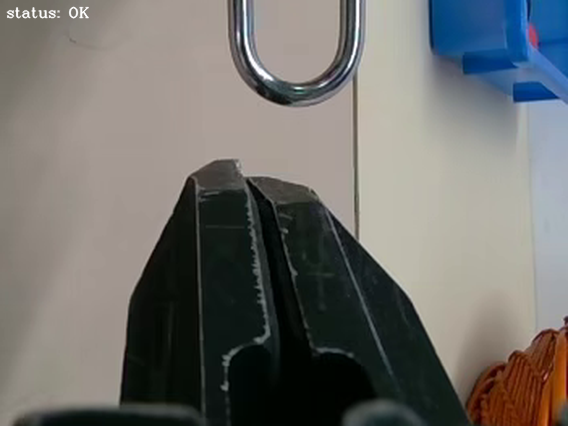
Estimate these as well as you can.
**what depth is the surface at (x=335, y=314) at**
Around 6.5 cm

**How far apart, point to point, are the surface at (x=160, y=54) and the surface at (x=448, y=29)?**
Around 25.9 cm

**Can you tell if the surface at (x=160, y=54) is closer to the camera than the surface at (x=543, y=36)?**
Yes

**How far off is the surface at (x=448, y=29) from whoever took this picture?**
Around 40.5 cm

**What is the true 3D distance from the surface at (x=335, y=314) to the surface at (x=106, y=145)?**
Around 12.8 cm

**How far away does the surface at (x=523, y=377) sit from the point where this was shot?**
Around 41.9 cm

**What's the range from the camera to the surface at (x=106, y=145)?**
Around 17.7 cm

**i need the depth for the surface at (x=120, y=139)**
Around 18.2 cm

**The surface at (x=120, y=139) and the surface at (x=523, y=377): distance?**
Around 32.9 cm

